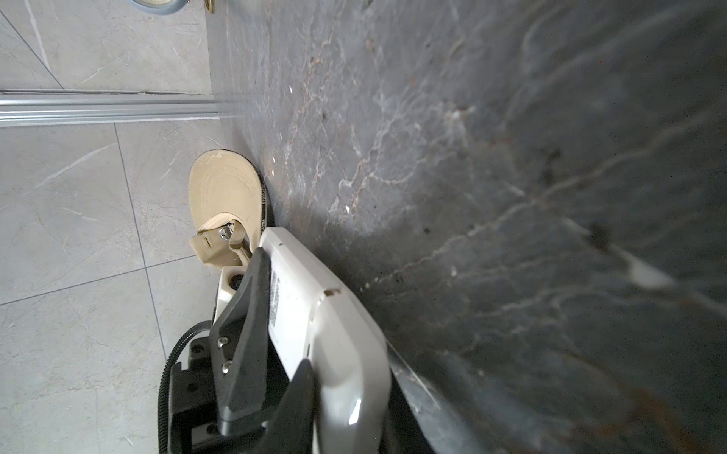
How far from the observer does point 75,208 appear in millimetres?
431

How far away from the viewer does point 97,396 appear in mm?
394

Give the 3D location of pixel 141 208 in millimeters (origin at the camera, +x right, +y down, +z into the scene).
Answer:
(-382, -34, 471)

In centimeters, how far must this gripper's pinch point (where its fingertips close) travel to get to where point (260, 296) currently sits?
7.1

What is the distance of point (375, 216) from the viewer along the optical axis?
10.2 cm

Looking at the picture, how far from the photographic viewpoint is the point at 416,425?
64 millimetres

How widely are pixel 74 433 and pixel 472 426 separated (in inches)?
22.90

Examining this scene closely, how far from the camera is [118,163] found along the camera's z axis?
470 millimetres

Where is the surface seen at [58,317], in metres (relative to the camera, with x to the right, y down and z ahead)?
(-0.450, 0.131, 0.394)

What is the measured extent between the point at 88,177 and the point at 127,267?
0.165m

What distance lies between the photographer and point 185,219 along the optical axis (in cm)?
49.6

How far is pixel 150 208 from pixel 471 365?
1.885ft

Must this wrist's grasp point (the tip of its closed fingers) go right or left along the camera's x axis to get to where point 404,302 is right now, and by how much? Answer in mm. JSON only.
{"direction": "right", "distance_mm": 23}

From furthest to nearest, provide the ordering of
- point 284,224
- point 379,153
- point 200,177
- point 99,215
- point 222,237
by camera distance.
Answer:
point 99,215
point 222,237
point 200,177
point 284,224
point 379,153

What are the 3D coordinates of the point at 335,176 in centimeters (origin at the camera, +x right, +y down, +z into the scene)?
(-0.6, -2.3, 12.3)

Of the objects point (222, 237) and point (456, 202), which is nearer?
point (456, 202)

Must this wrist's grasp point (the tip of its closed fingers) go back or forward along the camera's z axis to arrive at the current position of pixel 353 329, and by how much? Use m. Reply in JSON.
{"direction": "back", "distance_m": 0.018}

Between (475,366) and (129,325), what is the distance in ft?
1.806

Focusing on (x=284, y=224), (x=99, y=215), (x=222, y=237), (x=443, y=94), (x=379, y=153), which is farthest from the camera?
(x=99, y=215)

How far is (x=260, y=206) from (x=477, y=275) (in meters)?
0.223

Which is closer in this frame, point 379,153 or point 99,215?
point 379,153

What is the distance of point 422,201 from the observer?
0.078 m

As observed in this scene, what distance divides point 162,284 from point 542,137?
1.852 feet

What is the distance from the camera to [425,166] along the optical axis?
7.4 cm

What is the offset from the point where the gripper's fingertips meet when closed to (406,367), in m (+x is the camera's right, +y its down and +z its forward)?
(0.025, 0.004, 0.012)

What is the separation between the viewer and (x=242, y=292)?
0.160 metres
